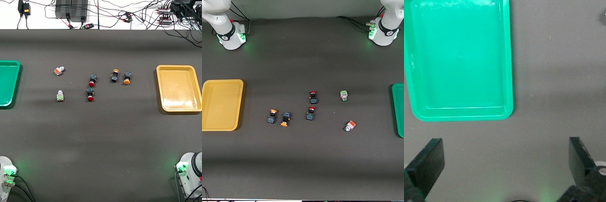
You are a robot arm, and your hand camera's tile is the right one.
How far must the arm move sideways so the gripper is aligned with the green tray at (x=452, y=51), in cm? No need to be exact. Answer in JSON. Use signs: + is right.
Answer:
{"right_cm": -16}
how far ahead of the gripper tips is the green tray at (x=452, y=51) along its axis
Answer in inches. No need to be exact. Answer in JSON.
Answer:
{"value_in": 15}
